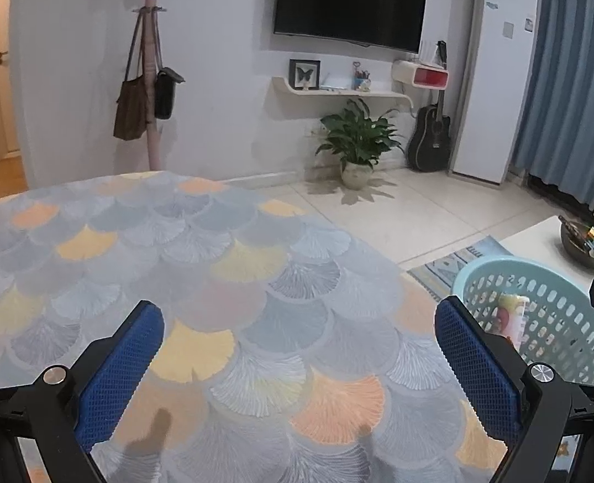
Operator: Of the surface at [282, 76] and the round worktop seen at [123, 262], which one is farther from the camera?
Robot: surface at [282, 76]
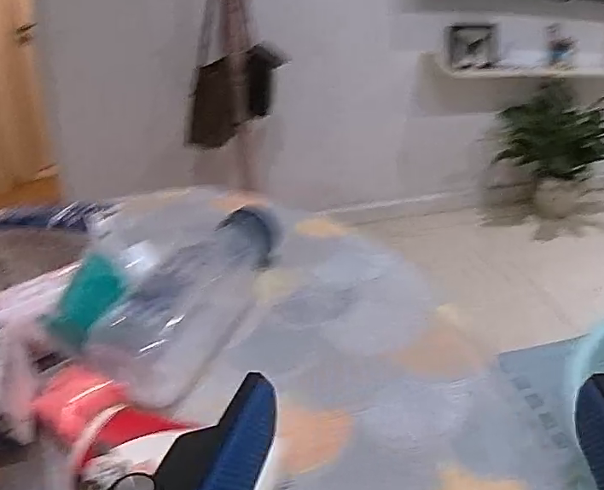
Operator: Of the red-and-white cup seen at [134, 444] and the surface at [503, 70], which one is farther from the camera?
Robot: surface at [503, 70]
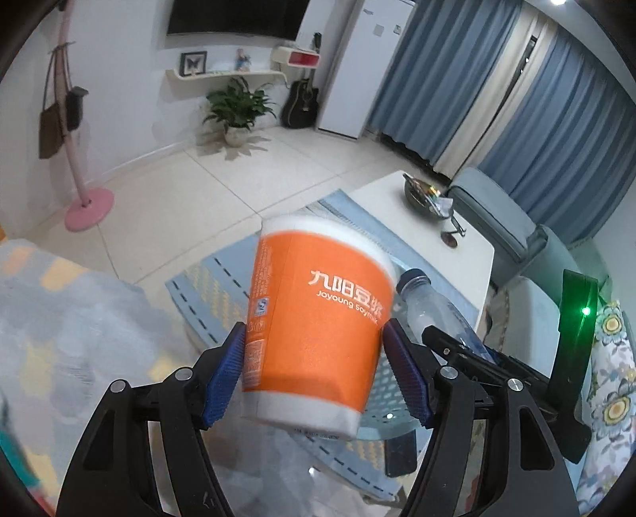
Operator: Of the surface at [491, 126] and the orange soy-milk cup seen at [314, 326], which one is farther from the camera?
Robot: surface at [491, 126]
